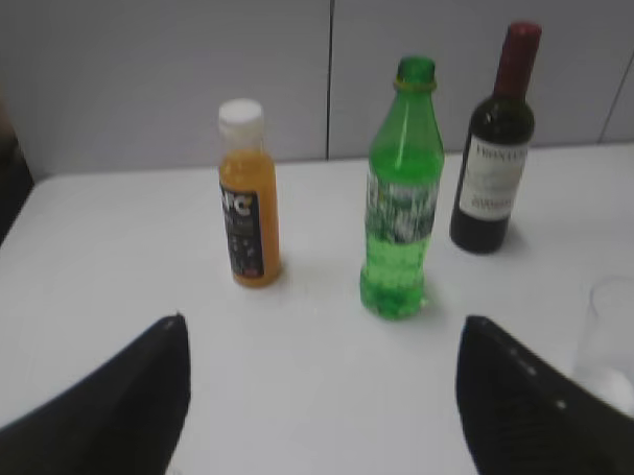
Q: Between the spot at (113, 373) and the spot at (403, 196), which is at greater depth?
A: spot at (403, 196)
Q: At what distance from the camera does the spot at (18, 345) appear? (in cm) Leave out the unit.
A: 48.0
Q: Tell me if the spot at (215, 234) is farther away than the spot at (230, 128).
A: yes
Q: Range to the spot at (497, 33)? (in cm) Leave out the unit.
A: 67.9
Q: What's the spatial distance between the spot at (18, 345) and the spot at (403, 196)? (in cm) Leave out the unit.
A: 37.6
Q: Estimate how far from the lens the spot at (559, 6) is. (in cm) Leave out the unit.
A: 66.8
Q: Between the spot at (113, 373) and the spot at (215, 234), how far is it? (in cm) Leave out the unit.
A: 53.2
